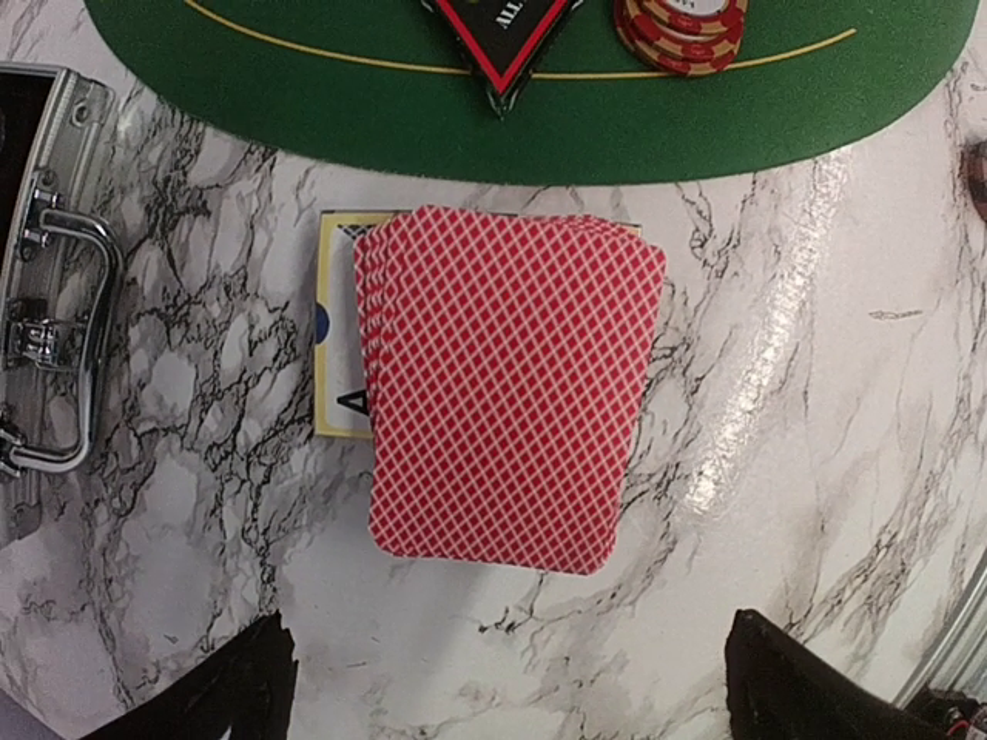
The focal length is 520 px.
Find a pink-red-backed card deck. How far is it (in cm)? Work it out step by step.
Location: (509, 324)
Edges: (481, 562), (514, 218)
Apparent span = sqrt((514 - 481)^2 + (562 - 218)^2) = 346 px
Physical span: about 8.8 cm
Distance from the camera = focal length * physical span / apparent span = 520 * 8.8 / 346 = 13.2 cm
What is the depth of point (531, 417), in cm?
12.6
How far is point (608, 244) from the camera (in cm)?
12.0
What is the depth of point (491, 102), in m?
0.143
